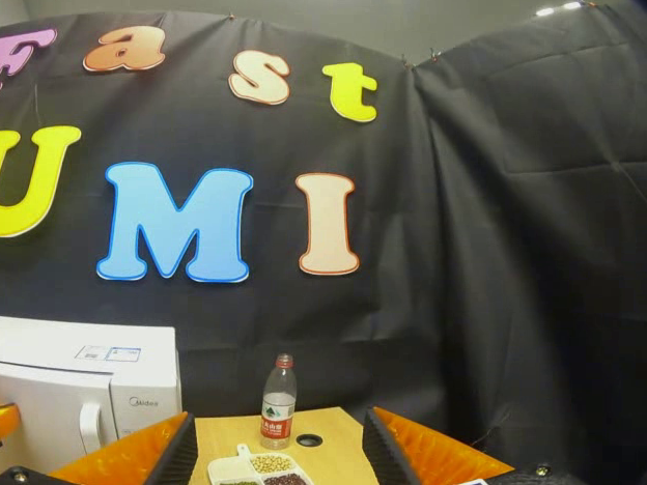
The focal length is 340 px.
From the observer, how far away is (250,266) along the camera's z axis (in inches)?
28.58

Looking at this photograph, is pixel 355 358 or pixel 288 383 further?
pixel 355 358

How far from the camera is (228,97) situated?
0.776 m

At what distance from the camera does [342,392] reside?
0.762 meters

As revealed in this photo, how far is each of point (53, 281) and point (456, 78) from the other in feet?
4.309

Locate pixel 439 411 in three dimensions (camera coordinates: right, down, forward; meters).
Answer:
(0.360, 0.543, 0.817)

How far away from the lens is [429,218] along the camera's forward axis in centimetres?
94.4

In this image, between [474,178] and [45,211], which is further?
[474,178]

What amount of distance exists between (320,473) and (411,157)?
3.132 feet

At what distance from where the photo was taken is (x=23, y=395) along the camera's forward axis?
0.718 feet

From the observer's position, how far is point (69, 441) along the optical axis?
9.17 inches

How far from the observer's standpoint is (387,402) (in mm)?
798

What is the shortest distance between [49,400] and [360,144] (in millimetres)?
961

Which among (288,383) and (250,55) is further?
(250,55)

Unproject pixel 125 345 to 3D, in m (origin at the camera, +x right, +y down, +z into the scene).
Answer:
(-0.303, 0.177, 0.425)

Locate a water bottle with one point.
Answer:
[279, 404]

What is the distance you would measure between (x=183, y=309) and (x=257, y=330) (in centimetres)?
17.6

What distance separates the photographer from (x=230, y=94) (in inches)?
30.68
